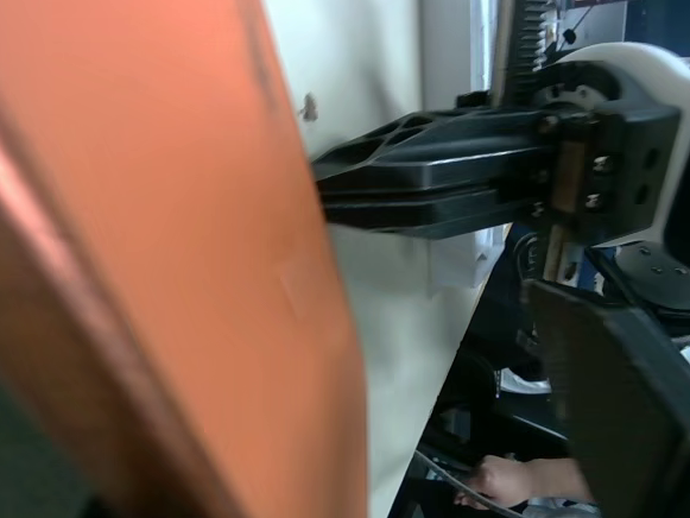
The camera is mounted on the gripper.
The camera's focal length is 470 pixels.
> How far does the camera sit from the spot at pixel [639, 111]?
11.4 centimetres
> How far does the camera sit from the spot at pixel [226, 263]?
8.6 centimetres
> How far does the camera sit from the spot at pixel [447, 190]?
10.9 centimetres
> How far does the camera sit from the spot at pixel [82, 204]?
6.0 centimetres
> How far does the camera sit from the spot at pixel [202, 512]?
7.1 centimetres
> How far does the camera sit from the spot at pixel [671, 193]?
12.4 centimetres
